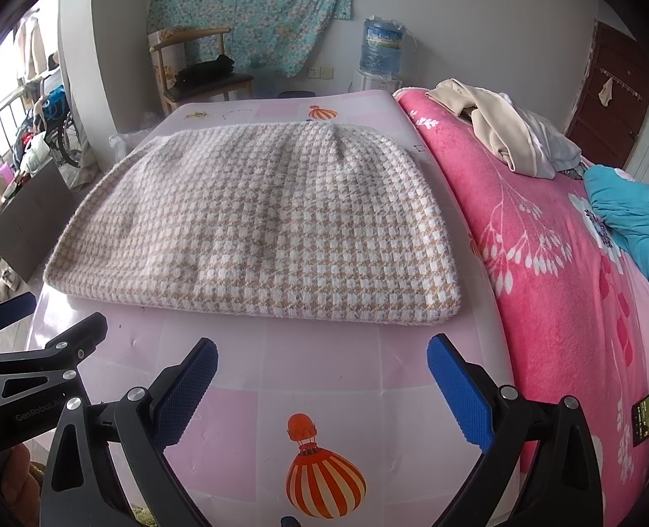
**How far off is point (480, 144) from whoever took this picture (metres)? Just the number.**
0.391

**I want the one farther from the camera, point (213, 212) or point (414, 410).**
point (213, 212)

**Please tell me the depth of point (525, 147) as seen from the camera. In metres, please. Just the number.**
0.366

